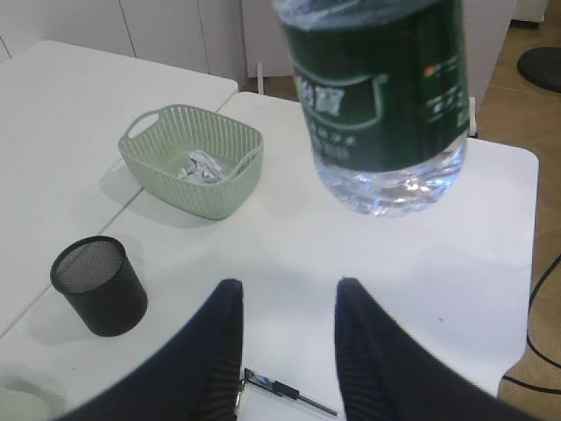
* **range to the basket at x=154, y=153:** 73.5 cm
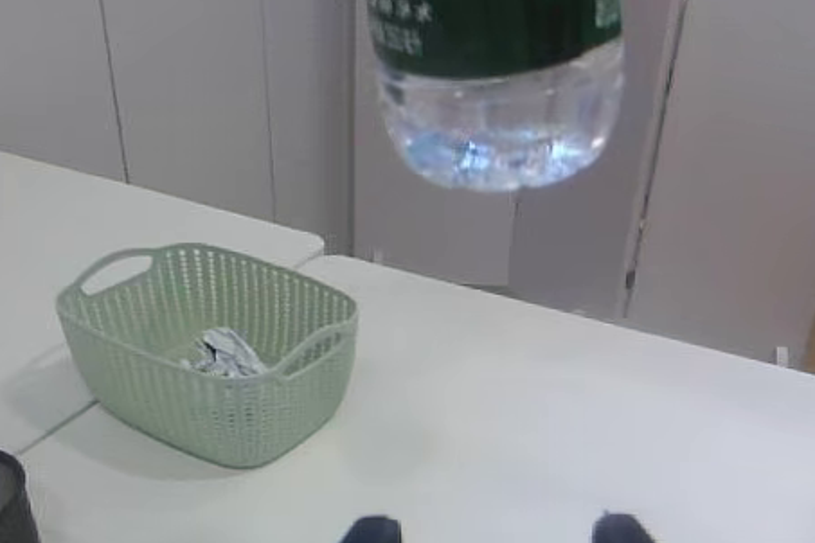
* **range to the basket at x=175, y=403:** 62.5 cm
